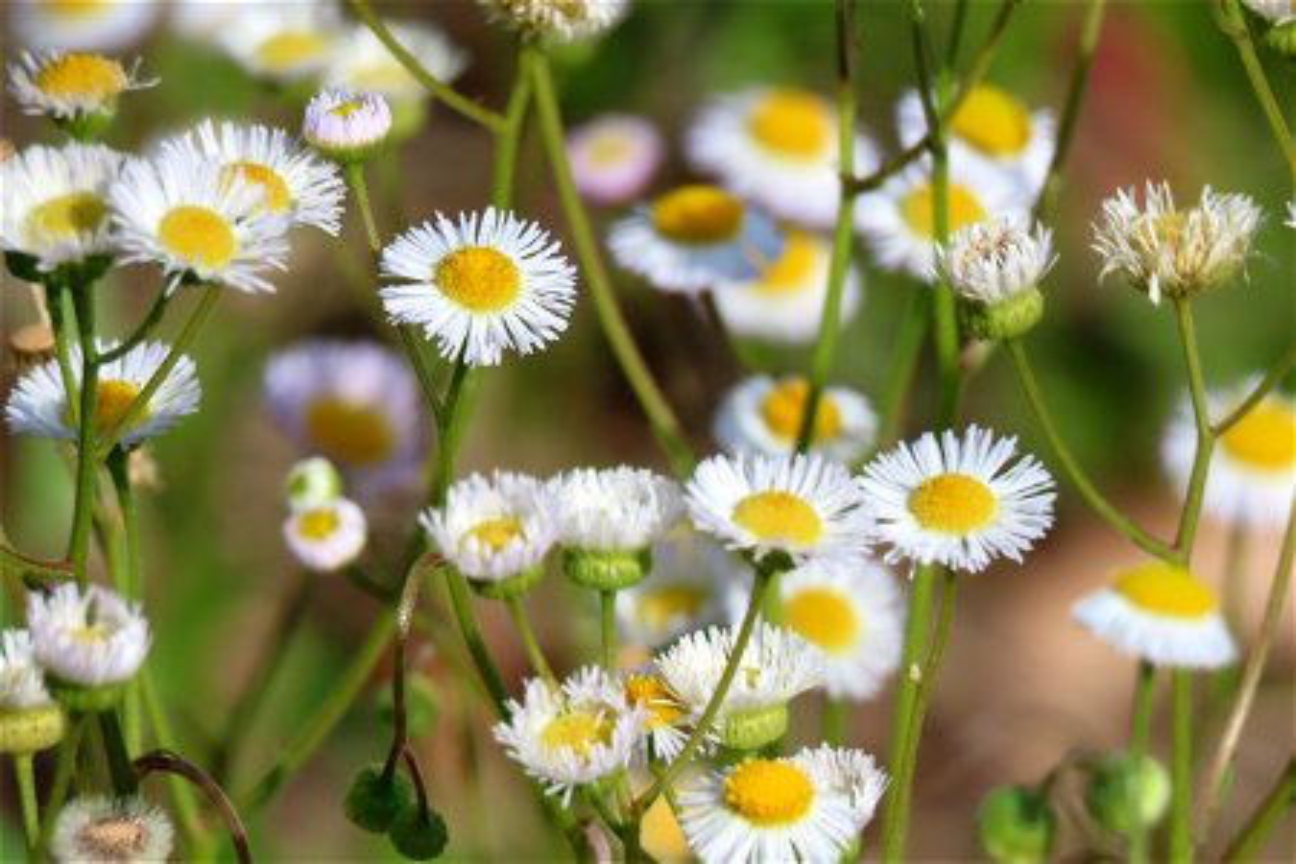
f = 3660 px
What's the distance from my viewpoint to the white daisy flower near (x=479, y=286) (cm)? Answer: 28.5 cm, roughly.
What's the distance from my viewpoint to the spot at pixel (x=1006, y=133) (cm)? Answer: 39.0 cm, roughly.
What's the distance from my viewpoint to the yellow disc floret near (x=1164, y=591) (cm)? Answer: 34.5 cm, roughly.
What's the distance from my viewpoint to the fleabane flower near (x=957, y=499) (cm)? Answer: 28.4 cm, roughly.
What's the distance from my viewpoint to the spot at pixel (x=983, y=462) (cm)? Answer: 28.6 cm, roughly.
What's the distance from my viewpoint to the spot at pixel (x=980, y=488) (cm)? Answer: 28.5 cm, roughly.
